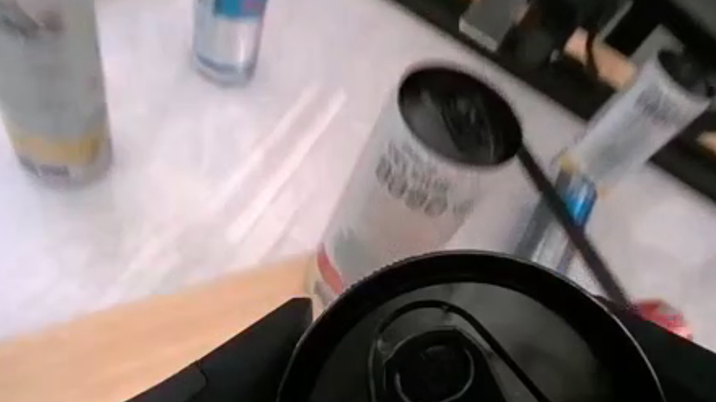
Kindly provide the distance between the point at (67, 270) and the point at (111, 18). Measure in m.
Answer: 0.232 m.
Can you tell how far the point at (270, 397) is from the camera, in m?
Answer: 0.075 m.
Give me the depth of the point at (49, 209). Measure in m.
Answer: 0.347 m.
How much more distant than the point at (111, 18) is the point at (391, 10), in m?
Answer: 0.128 m.
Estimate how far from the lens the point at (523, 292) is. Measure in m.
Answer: 0.075 m.
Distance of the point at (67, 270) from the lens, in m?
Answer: 0.329 m.
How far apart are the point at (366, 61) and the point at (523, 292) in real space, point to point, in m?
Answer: 0.473 m.
